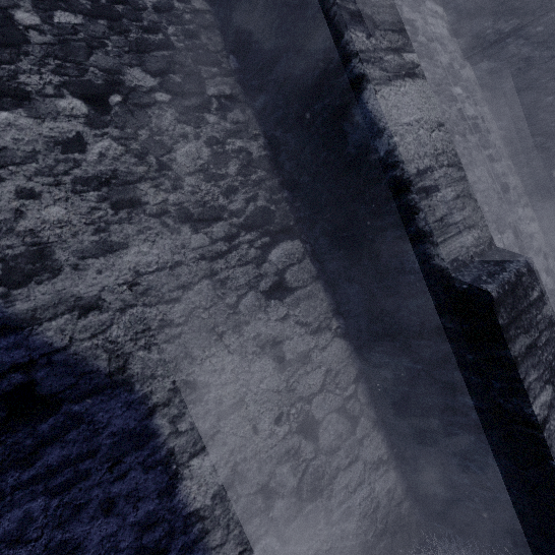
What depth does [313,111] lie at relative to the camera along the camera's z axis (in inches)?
90.1

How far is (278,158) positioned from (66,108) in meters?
1.55

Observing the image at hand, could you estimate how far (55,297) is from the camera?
73.0 inches

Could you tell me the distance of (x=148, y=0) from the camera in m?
2.46

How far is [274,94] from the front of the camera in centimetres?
255

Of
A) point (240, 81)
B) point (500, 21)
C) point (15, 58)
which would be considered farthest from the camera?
point (500, 21)

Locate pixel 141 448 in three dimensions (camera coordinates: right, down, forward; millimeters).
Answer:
(-784, 984, 1940)

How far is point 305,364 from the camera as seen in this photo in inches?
101

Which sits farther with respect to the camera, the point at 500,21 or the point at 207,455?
the point at 500,21

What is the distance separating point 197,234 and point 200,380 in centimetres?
100

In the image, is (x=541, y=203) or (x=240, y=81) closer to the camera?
(x=240, y=81)

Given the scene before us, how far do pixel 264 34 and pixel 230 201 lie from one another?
1319mm

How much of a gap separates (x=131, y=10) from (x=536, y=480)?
4.15m

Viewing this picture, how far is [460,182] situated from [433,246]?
0.59 meters

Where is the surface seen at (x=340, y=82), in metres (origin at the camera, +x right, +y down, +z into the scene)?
(0.40, -1.26, 2.03)

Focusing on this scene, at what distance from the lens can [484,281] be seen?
6.05ft

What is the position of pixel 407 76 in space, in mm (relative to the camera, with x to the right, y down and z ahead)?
(854, -1326, 2072)

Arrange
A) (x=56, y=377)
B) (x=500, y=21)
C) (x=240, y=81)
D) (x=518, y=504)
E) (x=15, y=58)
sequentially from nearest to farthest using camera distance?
(x=56, y=377) → (x=15, y=58) → (x=518, y=504) → (x=240, y=81) → (x=500, y=21)

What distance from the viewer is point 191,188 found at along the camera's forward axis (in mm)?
2362

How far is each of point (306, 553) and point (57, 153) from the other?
3.07 metres

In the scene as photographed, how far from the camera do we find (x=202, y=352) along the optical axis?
2200 mm

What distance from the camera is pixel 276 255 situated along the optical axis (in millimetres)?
2617
